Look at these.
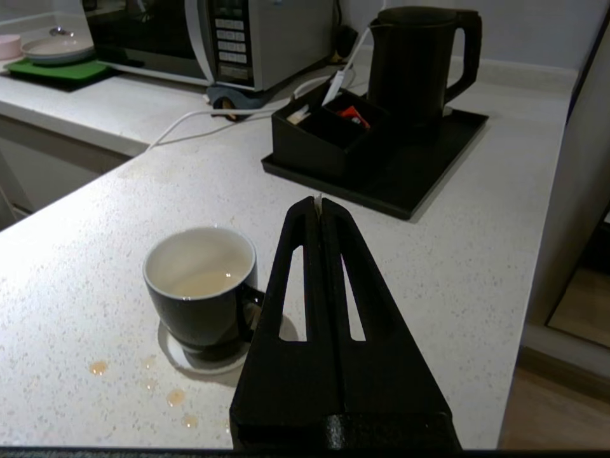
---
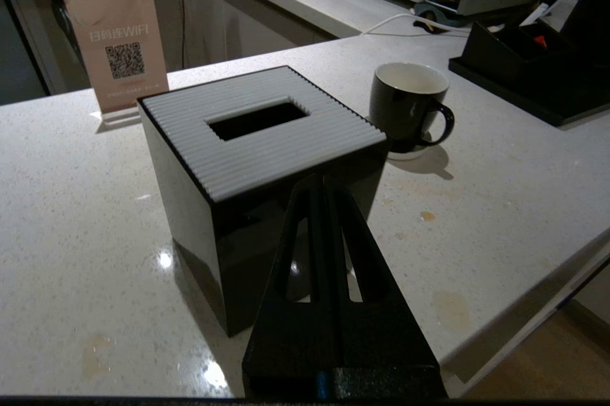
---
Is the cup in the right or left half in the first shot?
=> left
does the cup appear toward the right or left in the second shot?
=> right
